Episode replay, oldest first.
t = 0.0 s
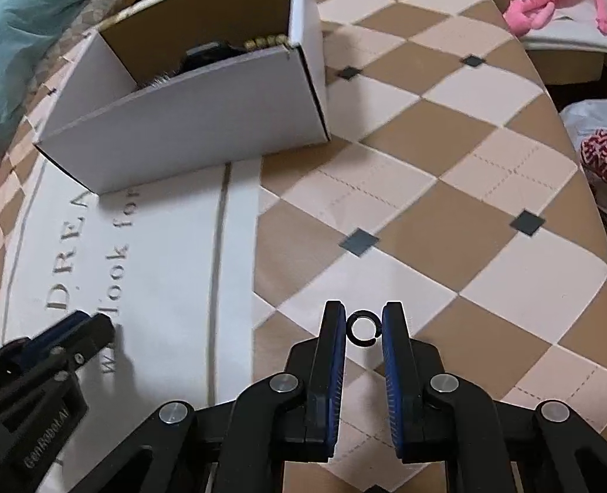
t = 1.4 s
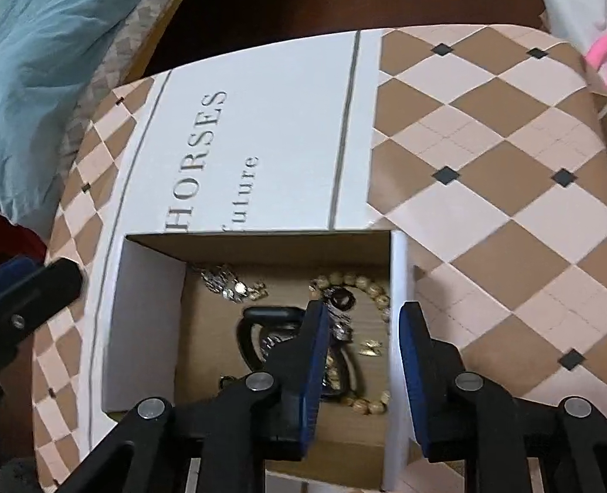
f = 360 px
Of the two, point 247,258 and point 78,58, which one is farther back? point 78,58
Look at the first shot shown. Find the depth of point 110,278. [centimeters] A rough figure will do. 21
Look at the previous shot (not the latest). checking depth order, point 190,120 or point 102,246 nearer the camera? point 190,120
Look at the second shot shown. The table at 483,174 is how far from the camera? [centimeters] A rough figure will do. 22
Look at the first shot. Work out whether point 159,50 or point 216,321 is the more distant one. point 159,50
